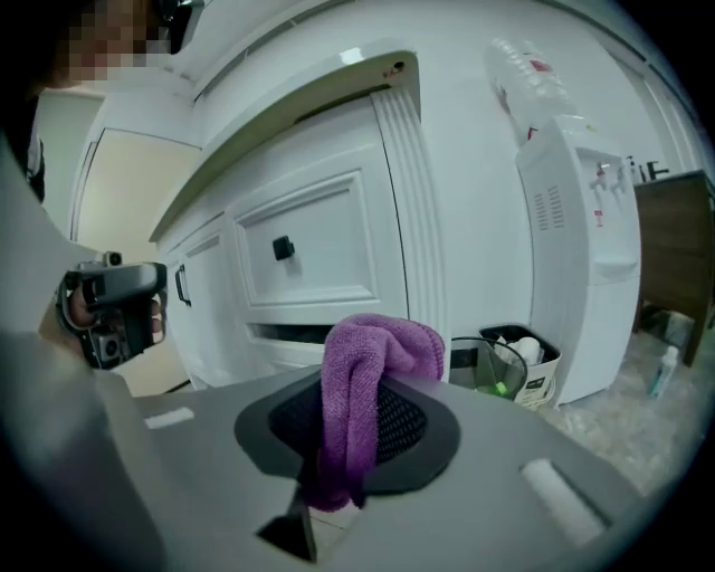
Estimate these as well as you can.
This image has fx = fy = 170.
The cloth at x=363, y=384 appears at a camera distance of 7.8 centimeters.
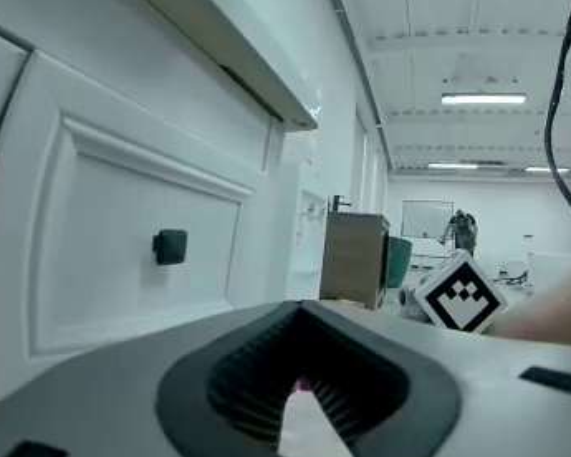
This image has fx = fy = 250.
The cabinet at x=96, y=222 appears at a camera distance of 15.7 centimeters.
